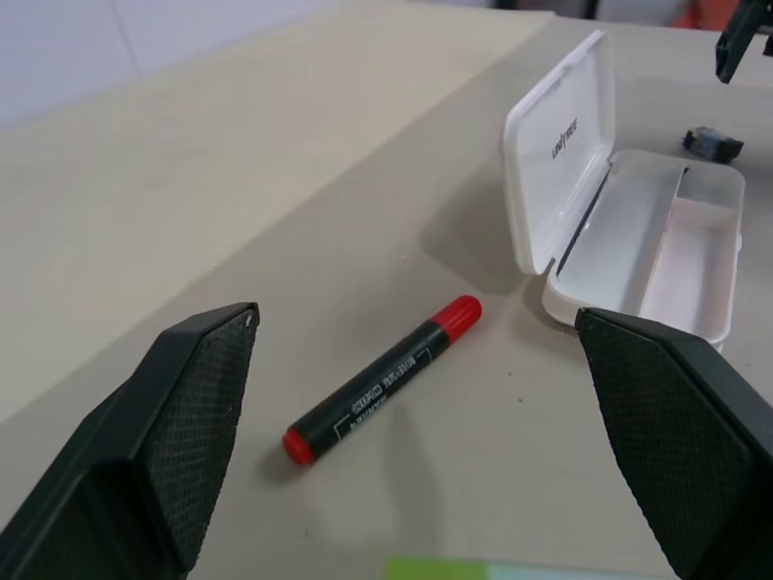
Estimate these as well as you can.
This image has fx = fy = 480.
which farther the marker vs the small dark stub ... the small dark stub
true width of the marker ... 16 mm
